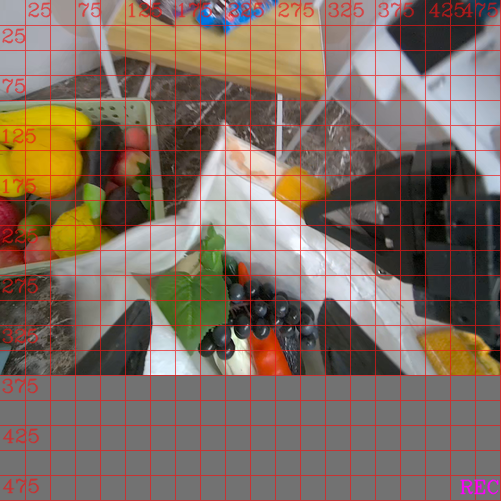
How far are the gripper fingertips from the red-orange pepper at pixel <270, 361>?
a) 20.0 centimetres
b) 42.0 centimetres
a
